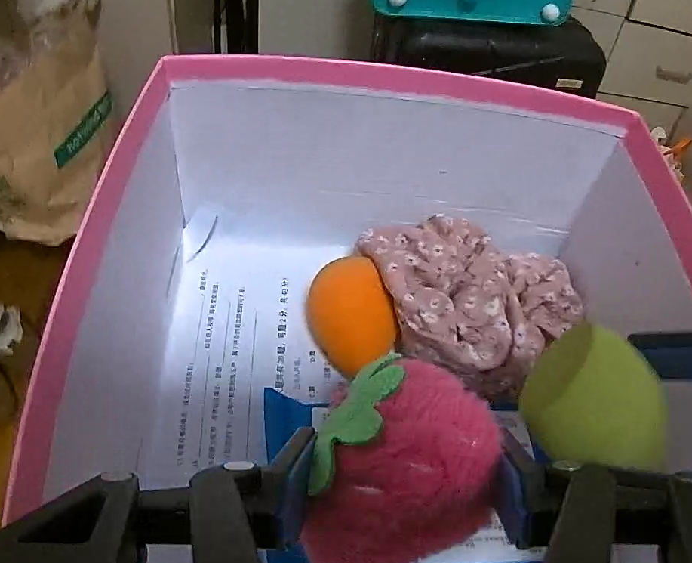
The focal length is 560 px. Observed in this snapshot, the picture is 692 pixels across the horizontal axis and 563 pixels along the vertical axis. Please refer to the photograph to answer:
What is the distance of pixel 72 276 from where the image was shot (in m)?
0.14

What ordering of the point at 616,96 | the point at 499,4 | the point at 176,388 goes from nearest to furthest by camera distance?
the point at 176,388 → the point at 499,4 → the point at 616,96

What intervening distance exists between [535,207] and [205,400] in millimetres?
177

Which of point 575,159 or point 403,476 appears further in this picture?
point 575,159

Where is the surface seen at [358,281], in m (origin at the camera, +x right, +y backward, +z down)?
(0.005, -0.230, 0.000)

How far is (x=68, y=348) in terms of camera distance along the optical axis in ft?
0.45

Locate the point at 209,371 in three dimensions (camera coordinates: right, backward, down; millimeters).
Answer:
(-61, -242, 39)

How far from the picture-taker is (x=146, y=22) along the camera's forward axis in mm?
984

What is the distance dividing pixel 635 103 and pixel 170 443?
1217mm

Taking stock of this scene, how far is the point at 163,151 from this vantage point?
220 millimetres

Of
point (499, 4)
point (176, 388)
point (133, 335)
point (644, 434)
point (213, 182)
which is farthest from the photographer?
point (499, 4)

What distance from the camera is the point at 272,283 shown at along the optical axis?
0.27m

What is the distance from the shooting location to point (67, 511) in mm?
82

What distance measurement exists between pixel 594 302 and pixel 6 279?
1161 millimetres

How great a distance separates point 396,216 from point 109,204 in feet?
0.47

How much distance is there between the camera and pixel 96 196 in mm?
154

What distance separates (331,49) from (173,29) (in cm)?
33.1

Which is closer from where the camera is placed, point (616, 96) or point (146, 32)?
point (146, 32)

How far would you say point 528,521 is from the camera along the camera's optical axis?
4.06 inches

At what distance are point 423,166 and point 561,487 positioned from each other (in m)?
0.17

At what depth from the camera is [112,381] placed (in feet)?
0.57

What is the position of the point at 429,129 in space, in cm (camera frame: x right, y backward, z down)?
(3.4, -23.1, -6.4)

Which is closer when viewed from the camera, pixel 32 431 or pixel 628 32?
pixel 32 431
